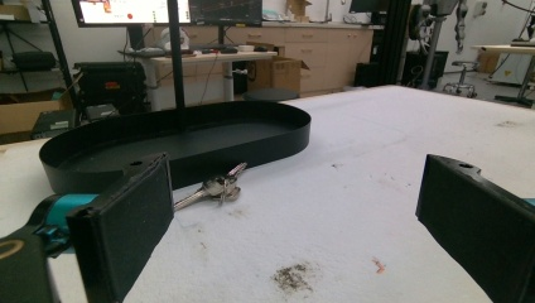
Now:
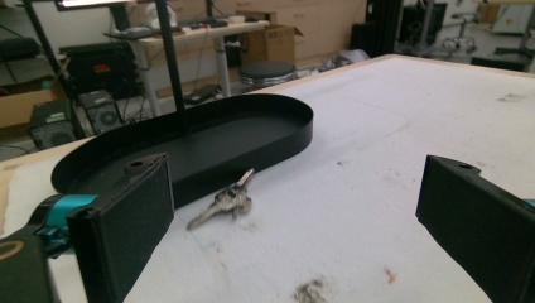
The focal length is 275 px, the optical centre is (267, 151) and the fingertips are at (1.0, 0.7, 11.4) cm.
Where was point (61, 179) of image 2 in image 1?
[50, 159]
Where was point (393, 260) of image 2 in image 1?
[382, 252]
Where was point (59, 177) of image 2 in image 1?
[48, 156]
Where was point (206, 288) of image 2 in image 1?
[181, 264]
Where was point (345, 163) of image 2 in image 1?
[339, 166]
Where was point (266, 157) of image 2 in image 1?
[260, 154]
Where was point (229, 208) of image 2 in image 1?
[215, 194]
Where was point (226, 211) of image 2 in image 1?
[213, 196]
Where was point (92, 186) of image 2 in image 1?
[81, 166]
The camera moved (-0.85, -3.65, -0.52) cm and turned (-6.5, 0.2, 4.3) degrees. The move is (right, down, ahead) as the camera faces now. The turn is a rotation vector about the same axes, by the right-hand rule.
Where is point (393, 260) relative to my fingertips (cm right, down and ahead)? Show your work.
Same point in image 1: (382, 252)
Lens distortion: small
With the camera's turn undone = (382, 252) rotated by (6.5, -0.2, -4.3) degrees = (383, 209)
Disparity in y = 209 − 260 = -51 px
Pixels from centre = 209 − 151 = 58 px
Depth = (focal length × move down − pixels from centre × move ahead) ÷ disparity = (275 × (-3.65) − 58 × (-0.52)) ÷ (-51) = (-1003.75 − (-30.16)) ÷ (-51) = -973.59 ÷ (-51) = 19.1 cm
Right of the camera = (x − centre x) × depth ÷ focal length = (393 − 267) × 19.1 ÷ 275 = 8.8 cm
Down from the camera = (y − centre y) × depth ÷ focal length = (260 − 151) × 19.1 ÷ 275 = 7.6 cm
Offset = (right, down, depth) − fingertips = (8.8, 7.6, 19.1) − (1.0, 0.7, 11.4) = (7.8, 6.9, 7.7) cm
If I closed now, would that point be between the fingertips? no
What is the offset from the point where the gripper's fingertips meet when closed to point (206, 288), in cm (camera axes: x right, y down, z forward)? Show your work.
Same point in image 1: (181, 264)
Lens distortion: small
With the camera's turn undone = (181, 264) rotated by (6.5, -0.2, -4.3) degrees = (191, 235)
Disparity in y = 235 − 288 = -53 px
Pixels from centre = 235 − 151 = 84 px
Depth = (focal length × move down − pixels from centre × move ahead) ÷ disparity = (275 × (-3.65) − 84 × (-0.52)) ÷ (-53) = (-1003.75 − (-43.68)) ÷ (-53) = -960.07 ÷ (-53) = 18.1 cm
Right of the camera = (x − centre x) × depth ÷ focal length = (206 − 267) × 18.1 ÷ 275 = -4.0 cm
Down from the camera = (y − centre y) × depth ÷ focal length = (288 − 151) × 18.1 ÷ 275 = 9.0 cm
Offset = (right, down, depth) − fingertips = (-4.0, 9.0, 18.1) − (1.0, 0.7, 11.4) = (-5.0, 8.3, 6.7) cm
If I closed now, would that point be between the fingertips? no
